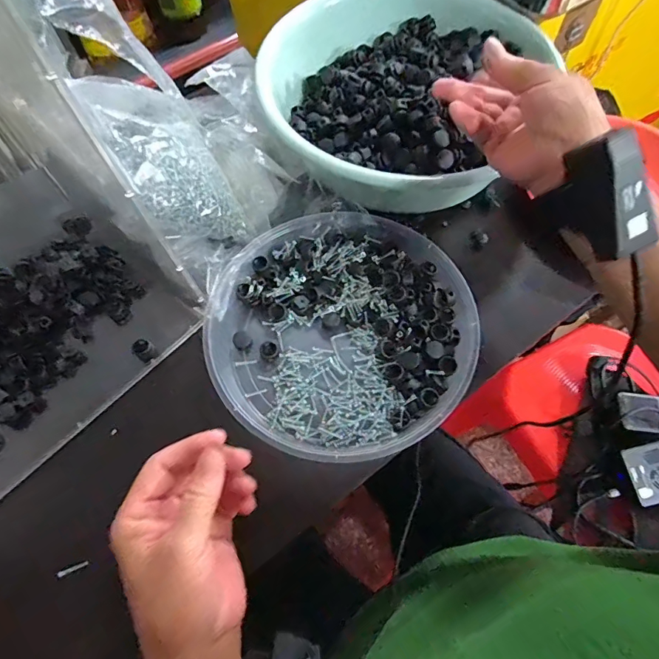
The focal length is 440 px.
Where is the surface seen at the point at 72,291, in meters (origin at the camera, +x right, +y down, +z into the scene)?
(-0.250, -0.037, 0.432)

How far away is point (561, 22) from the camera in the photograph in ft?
1.701

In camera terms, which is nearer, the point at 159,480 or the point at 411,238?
the point at 159,480

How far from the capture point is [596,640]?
231 mm

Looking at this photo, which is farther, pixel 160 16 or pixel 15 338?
pixel 160 16

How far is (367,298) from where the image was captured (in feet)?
1.343

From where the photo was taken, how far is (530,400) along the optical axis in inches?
25.94

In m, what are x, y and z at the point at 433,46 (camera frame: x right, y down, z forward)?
(0.117, -0.318, 0.492)

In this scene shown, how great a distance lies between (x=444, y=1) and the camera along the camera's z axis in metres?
0.500

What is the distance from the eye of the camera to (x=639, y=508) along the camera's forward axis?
566 millimetres

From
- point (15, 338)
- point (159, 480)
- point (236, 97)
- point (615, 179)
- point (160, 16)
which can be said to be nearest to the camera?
point (615, 179)

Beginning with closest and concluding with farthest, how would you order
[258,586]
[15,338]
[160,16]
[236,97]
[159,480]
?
1. [159,480]
2. [15,338]
3. [236,97]
4. [258,586]
5. [160,16]

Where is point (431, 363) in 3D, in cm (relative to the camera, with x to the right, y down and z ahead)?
(9.0, 3.0, 38.1)

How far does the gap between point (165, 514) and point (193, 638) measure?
0.222 ft

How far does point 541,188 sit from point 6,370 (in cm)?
45.7

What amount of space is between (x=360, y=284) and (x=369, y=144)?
0.135 m

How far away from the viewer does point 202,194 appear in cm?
39.7

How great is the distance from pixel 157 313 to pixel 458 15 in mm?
478

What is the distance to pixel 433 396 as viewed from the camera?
0.366 meters

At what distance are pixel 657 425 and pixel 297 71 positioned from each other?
65.9 centimetres

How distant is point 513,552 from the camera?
39.7 centimetres

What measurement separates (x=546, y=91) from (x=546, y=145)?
3.4cm

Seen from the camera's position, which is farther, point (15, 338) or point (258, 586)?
point (258, 586)
